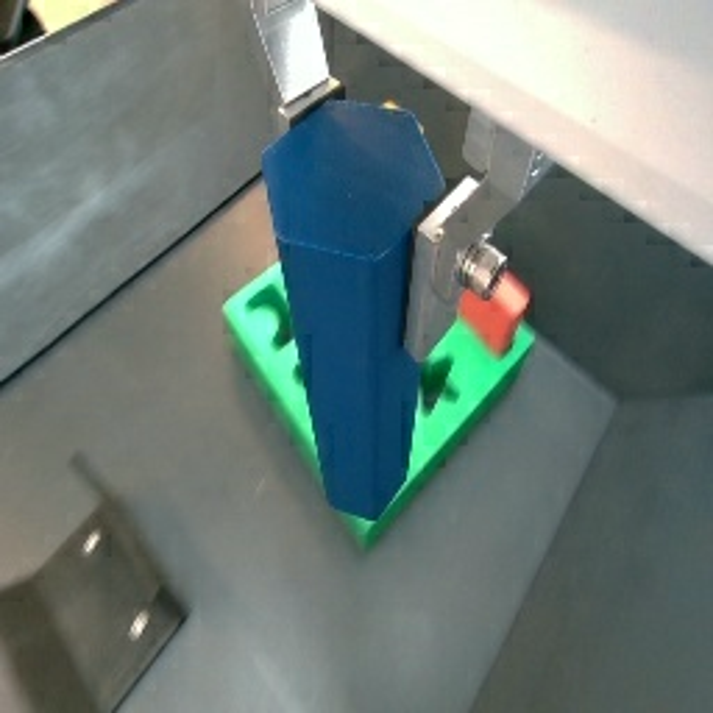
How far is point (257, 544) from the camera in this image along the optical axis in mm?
396

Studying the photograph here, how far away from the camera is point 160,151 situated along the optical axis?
537 mm

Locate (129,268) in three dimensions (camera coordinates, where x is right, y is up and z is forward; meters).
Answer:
(-0.263, 0.079, 0.519)

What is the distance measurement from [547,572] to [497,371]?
5.57 inches

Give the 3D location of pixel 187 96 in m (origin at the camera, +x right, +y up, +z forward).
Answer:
(-0.206, 0.251, 0.554)

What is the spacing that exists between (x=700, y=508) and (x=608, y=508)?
67 millimetres

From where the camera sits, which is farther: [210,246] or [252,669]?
[210,246]

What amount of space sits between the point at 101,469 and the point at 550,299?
19.07 inches

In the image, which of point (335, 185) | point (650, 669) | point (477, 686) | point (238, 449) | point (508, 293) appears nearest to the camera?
point (335, 185)

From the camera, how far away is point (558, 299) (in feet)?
1.54

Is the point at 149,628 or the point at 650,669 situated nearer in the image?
the point at 650,669

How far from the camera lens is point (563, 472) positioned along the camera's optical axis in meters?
0.43

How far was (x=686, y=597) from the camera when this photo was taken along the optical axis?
29.7 cm

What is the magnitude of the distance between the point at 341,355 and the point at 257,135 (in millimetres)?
538

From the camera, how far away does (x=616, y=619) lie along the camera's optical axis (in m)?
0.32

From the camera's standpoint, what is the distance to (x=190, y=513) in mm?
407

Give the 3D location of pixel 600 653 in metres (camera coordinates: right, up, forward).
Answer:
(0.180, -0.160, 0.308)

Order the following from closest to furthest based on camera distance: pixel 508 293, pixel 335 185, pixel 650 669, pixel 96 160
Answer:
pixel 335 185
pixel 650 669
pixel 508 293
pixel 96 160

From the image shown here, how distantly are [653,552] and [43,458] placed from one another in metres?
0.55

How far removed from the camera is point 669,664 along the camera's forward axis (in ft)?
0.92

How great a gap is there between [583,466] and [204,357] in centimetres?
40.6

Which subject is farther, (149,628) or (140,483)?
(140,483)

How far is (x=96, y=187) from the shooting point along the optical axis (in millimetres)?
501
